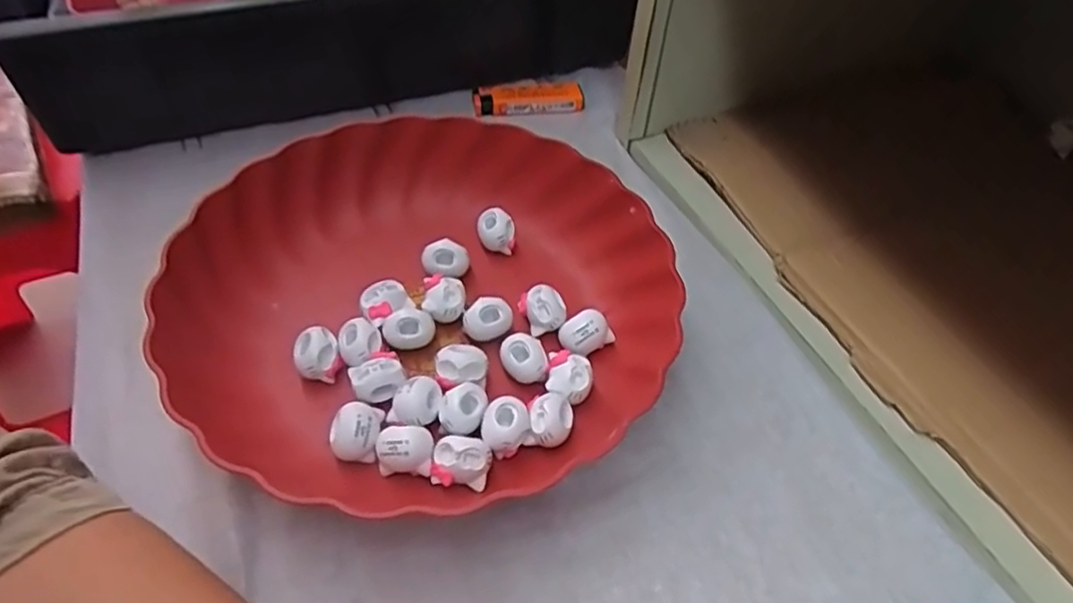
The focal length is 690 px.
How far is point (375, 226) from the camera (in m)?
0.336
